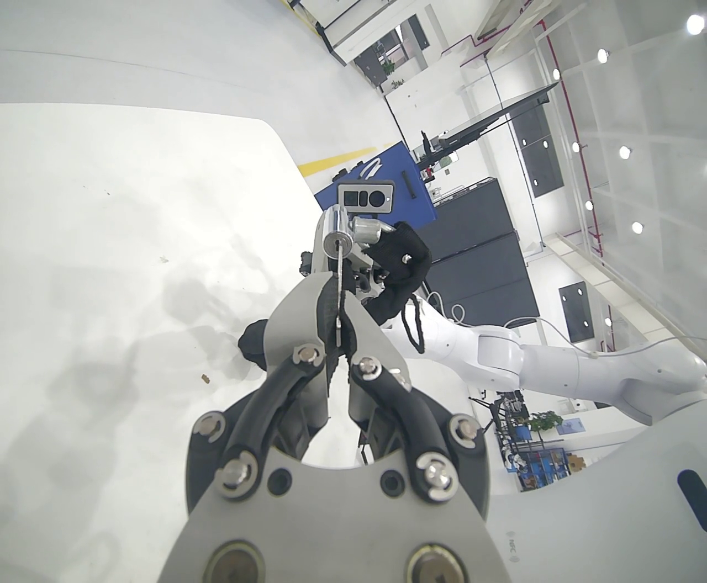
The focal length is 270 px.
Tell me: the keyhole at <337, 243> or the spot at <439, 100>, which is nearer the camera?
keyhole at <337, 243>
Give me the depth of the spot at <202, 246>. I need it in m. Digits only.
0.33
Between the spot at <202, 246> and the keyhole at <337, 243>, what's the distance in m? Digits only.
0.24
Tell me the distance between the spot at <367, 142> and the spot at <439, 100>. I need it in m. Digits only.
2.86
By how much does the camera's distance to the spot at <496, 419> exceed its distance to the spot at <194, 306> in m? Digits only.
4.57
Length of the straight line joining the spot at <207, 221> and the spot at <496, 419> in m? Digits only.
6.03
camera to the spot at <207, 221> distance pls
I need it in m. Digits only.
0.35
